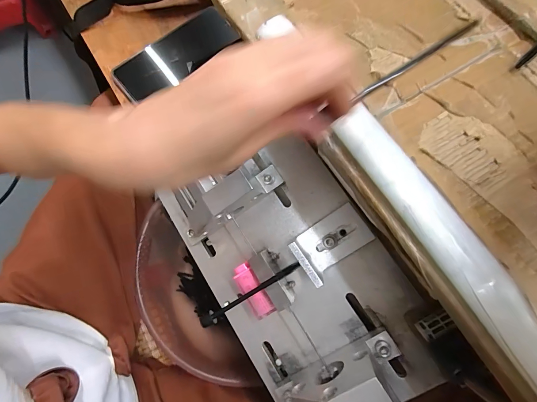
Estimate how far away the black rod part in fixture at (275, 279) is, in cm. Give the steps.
Endpoints: (200, 323), (300, 267)
Actual size ~ 9.7 cm
Apparent size = sqrt((300 - 200)**2 + (323 - 267)**2) = 115 px
Focal length ~ 300 px
Depth = focal length * actual size / apparent size = 300 * 9.7 / 115 = 25.3 cm
